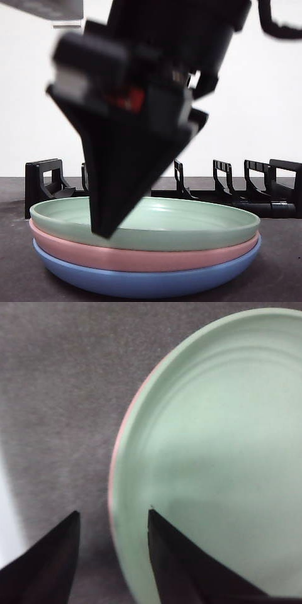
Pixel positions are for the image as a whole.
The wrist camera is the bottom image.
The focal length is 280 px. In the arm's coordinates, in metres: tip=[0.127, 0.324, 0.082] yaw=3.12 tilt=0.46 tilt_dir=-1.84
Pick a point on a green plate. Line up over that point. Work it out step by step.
Green plate: pixel (221, 459)
Spot straight below the gripper: (102, 504)
Offset right in the picture ≈ 0.071 m
Offset up in the picture ≈ 0.030 m
Picture right, in the arm's axes = (cos(yaw), sin(yaw)) = (cos(3.12), sin(3.12)) = (-1.000, 0.022)
Picture up, in the arm's axes = (-sin(yaw), cos(yaw)) = (-0.022, -1.000)
Move = offset right × picture right + offset up × picture up = 0.071 × (-1.000, 0.022) + 0.030 × (-0.022, -1.000) = (-0.072, -0.028) m
New position = tip + move = (0.127, 0.324) + (-0.072, -0.028) = (0.055, 0.296) m
Length of the move = √((-0.072)² + (-0.028)²) = 0.077 m
Lined up to begin with (within 0.02 m)? 0.077 ≥ 0.02, so no
